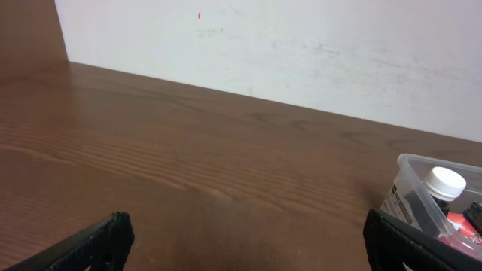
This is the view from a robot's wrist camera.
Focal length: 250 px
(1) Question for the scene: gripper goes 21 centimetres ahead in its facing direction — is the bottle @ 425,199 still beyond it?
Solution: No
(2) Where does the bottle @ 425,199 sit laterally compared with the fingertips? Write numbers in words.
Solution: Eighteen centimetres right
